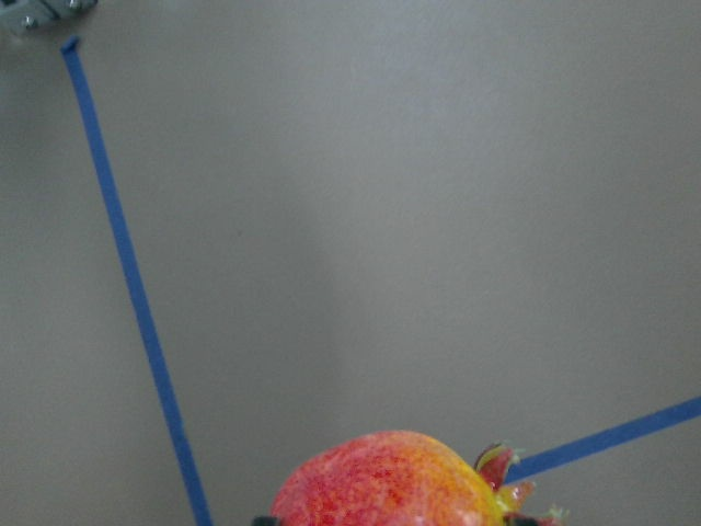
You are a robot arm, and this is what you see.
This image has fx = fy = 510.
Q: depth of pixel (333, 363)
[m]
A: 0.311 meters.
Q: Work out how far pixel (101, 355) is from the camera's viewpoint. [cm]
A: 32.5 centimeters.
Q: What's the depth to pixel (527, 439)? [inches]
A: 11.6 inches.
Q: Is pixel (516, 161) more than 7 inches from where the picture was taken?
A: Yes.
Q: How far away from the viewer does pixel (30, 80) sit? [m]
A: 0.354 meters.
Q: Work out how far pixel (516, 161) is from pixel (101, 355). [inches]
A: 11.5 inches.
